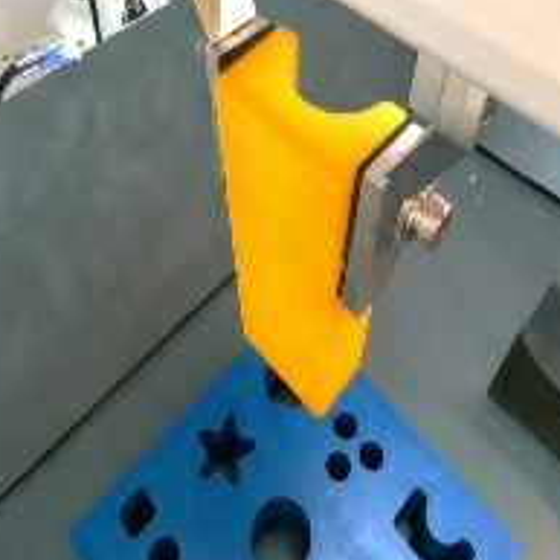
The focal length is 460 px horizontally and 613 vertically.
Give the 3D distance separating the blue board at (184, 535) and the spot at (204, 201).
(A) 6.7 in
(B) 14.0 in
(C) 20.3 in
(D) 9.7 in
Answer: D
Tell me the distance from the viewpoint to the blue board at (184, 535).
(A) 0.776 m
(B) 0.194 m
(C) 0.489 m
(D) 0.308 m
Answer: D
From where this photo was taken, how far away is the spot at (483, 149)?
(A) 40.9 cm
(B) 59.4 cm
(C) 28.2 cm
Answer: B
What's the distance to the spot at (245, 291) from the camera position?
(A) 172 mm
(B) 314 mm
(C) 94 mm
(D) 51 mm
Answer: A
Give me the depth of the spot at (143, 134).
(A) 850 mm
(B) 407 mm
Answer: B
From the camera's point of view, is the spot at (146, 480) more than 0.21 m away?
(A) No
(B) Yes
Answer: B
